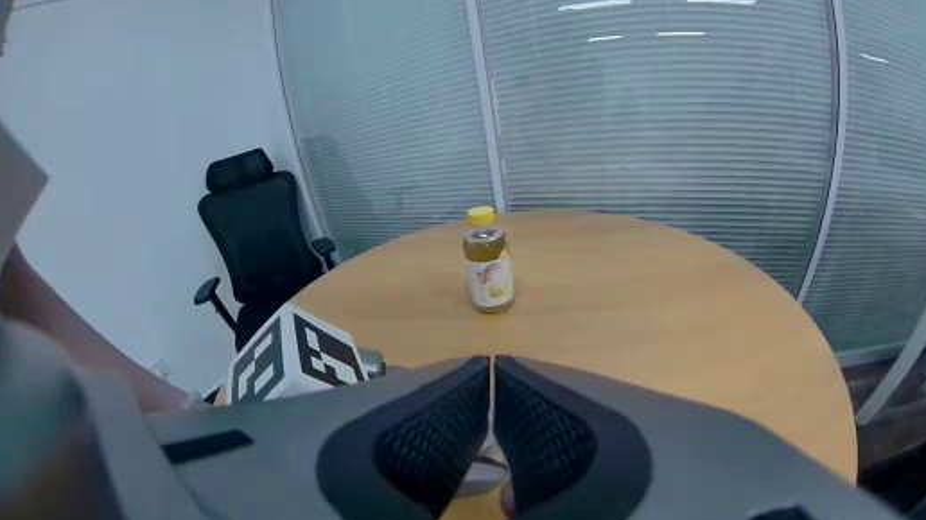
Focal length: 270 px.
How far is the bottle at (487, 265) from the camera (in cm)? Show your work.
Real size ≈ 17.0 cm
Endpoints: (480, 206), (494, 311)
Size in pixels = sqrt((494 - 480)^2 + (311 - 206)^2) = 106 px
Depth = focal length * real size / size in pixels = 270 * 17.0 / 106 = 43.3 cm
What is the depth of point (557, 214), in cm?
82.3
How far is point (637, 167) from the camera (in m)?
0.724
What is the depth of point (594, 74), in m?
0.673
